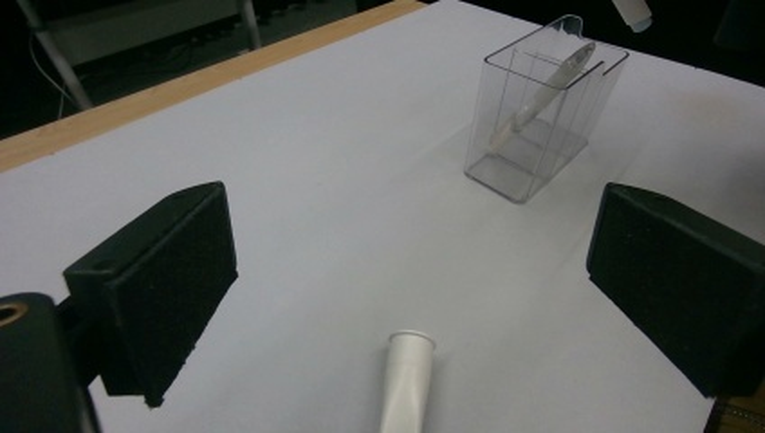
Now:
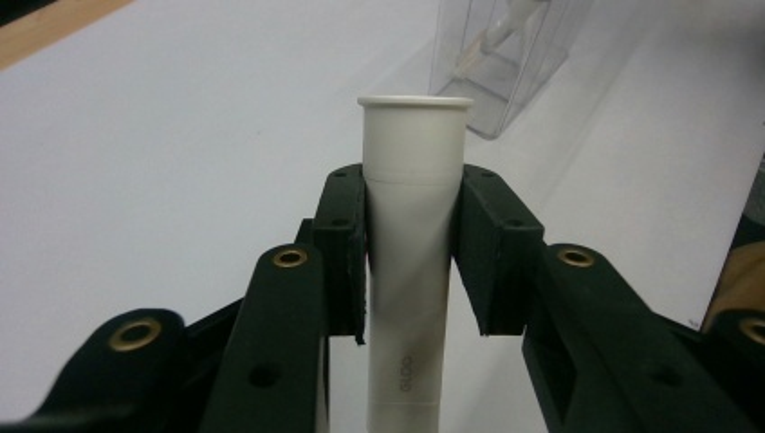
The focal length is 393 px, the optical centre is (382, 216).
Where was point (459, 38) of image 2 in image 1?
[493, 121]
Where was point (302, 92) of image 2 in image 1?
[358, 158]
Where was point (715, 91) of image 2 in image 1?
[721, 180]
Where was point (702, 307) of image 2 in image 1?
hidden
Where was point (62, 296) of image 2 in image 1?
hidden
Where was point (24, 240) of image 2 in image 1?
hidden
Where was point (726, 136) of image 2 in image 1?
[733, 218]
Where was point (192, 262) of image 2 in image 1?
[255, 284]
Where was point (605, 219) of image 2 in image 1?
hidden
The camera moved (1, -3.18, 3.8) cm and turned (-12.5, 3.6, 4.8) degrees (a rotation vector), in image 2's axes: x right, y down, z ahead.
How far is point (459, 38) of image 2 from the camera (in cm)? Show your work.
Same point in image 1: (493, 121)
Lens distortion: small
Corrected for the turn = (493, 121) rotated by (12.5, -3.6, -4.8) degrees = (462, 17)
Disparity in y = 17 − 38 = -21 px
Pixels from centre = 17 − 216 = -199 px
Depth = (focal length × move down − pixels from centre × move ahead) ÷ disparity = (393 × (-3.18) − (-199) × 3.8) ÷ (-21) = (-1249.74 − (-756.2)) ÷ (-21) = -493.54 ÷ (-21) = 23.5 cm
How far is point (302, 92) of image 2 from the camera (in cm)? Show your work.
Same point in image 1: (358, 158)
Lens distortion: small
Corrected for the turn = (358, 158) rotated by (12.5, -3.6, -4.8) degrees = (322, 69)
Disparity in y = 69 − 92 = -23 px
Pixels from centre = 69 − 216 = -147 px
Depth = (focal length × move down − pixels from centre × move ahead) ÷ disparity = (393 × (-3.18) − (-147) × 3.8) ÷ (-23) = (-1249.74 − (-558.6)) ÷ (-23) = -691.14 ÷ (-23) = 30.0 cm
